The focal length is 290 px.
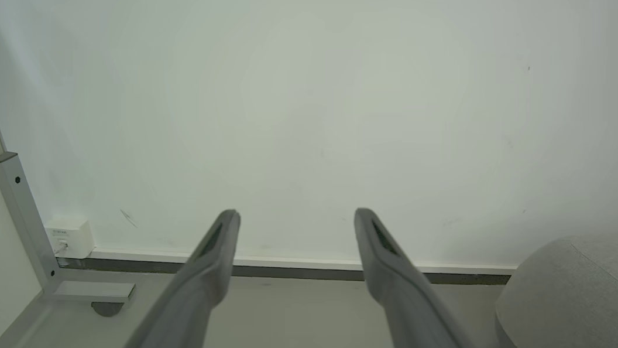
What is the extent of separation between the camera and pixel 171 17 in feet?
1.71

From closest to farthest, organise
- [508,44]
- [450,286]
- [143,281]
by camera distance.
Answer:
[508,44], [143,281], [450,286]

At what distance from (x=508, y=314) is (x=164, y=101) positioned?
83.8cm

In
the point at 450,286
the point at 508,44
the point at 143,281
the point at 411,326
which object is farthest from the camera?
the point at 450,286

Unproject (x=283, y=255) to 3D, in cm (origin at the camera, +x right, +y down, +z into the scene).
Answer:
(-6.8, 22.1, 76.2)

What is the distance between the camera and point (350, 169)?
2.228ft

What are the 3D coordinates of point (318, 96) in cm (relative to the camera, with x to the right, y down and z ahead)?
(2.0, -15.9, 60.6)

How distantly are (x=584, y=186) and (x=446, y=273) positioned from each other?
0.42m

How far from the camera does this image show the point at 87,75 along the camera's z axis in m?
0.54

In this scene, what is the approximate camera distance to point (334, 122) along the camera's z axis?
0.63 metres

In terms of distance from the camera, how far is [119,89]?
0.56 metres

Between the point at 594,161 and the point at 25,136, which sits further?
the point at 594,161

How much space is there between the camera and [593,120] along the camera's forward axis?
682 millimetres

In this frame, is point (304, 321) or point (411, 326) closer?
point (411, 326)

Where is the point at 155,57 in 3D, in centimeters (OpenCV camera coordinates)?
(-29.7, -22.6, 54.5)

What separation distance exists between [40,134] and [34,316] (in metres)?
0.40

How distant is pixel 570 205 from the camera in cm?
78.0

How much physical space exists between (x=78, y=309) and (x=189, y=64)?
0.62 meters

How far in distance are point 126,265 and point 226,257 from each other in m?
0.80

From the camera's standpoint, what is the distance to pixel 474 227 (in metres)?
0.78

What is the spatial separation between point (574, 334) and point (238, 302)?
66.2 cm

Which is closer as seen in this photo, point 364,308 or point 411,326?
point 411,326

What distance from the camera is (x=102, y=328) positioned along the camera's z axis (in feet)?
1.87
